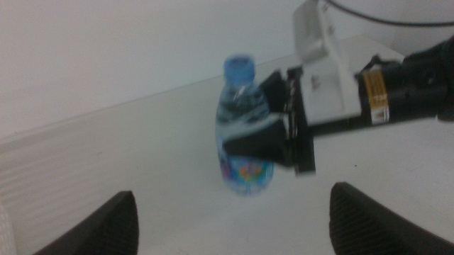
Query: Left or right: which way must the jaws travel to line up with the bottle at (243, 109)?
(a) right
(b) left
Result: a
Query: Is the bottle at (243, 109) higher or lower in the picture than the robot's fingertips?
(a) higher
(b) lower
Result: a
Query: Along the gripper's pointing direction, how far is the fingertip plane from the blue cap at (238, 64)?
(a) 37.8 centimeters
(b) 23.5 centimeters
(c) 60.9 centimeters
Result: b
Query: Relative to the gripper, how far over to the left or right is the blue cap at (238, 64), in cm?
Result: Right: 0.9 centimeters.
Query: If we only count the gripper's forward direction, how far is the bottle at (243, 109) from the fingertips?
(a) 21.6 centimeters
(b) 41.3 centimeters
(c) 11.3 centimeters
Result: a
